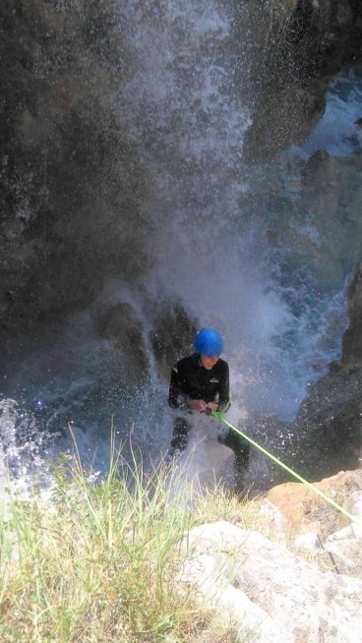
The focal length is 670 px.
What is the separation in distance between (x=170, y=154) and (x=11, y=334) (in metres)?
2.29

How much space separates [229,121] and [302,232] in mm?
1321

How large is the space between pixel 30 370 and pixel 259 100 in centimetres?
363

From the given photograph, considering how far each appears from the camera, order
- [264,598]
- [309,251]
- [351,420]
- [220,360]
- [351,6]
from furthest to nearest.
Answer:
[351,6], [309,251], [351,420], [220,360], [264,598]

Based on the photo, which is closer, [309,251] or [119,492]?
[119,492]

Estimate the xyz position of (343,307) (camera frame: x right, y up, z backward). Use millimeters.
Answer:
(1523, 134, -6222)

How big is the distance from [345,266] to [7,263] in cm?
317

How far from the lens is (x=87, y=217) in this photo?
585 cm

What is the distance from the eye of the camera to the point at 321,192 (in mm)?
7103

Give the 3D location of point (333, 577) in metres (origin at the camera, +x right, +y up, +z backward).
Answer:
(0.65, -1.08, -2.82)

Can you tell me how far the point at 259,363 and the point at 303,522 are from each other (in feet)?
6.82

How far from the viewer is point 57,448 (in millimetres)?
4724

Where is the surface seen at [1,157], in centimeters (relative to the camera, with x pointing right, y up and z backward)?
(-135, 124, -513)

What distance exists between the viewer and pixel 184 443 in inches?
191

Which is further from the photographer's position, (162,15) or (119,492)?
(162,15)

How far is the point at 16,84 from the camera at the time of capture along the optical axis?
4.94 meters

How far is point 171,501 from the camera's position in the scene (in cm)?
257

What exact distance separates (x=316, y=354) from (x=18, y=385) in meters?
2.54

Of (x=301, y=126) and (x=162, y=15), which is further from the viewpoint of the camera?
(x=301, y=126)

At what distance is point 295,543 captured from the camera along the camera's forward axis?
3.41m

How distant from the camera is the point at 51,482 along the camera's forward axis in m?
4.11

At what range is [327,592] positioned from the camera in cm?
264

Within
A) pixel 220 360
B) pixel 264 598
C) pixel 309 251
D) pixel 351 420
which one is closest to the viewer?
pixel 264 598
